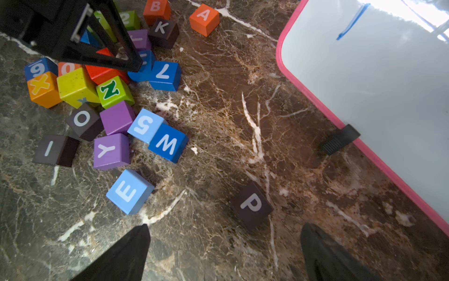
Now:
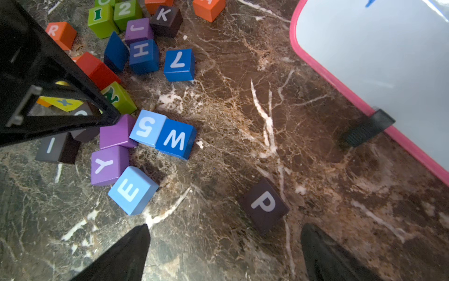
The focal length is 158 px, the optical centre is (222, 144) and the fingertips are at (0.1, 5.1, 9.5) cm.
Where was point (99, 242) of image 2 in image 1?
[97, 242]
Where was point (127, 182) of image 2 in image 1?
[124, 184]
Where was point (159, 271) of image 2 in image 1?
[155, 267]
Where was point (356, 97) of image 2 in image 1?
[331, 113]
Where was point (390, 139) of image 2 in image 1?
[358, 149]
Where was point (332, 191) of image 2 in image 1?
[310, 193]
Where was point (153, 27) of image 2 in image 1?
[151, 39]
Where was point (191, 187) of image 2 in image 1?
[186, 190]
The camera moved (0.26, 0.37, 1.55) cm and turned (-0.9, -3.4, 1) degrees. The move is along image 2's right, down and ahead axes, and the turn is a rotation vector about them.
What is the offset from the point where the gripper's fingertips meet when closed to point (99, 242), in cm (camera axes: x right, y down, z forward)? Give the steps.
In image 1: (97, 242)
Lens distortion: small
With the camera's turn undone = (97, 242) rotated by (0.9, 3.4, -1) degrees = (114, 236)
Parallax in x = 114 - 99 = 15 px
Pixels from centre = 114 - 222 = -108 px
Depth = (focal length · move right - pixels from centre · move ahead) / parallax = (158 · 0.26 - (-108) · 1.55) / 15 = (41.08 - (-167.4)) / 15 = 208.48 / 15 = 13.9 cm
Right of the camera ≈ -10.8 cm
Down from the camera ≈ 8.1 cm
Offset = (right, down, depth) - fingertips = (-10.8, 8.1, 13.9) - (0.1, 5.1, 9.5) = (-10.9, 3.0, 4.4) cm
Between the fingers? no
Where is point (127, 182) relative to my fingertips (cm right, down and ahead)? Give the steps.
In image 1: (124, 184)
Lens distortion: small, but non-square pixels can throw off triangulation
Estimated depth ≈ 14.2 cm
Right of the camera ≈ -8.6 cm
Down from the camera ≈ 3.2 cm
Offset = (right, down, depth) - fingertips = (-8.6, 3.2, 14.2) - (0.1, 5.1, 9.5) = (-8.7, -1.9, 4.7) cm
Between the fingers? no
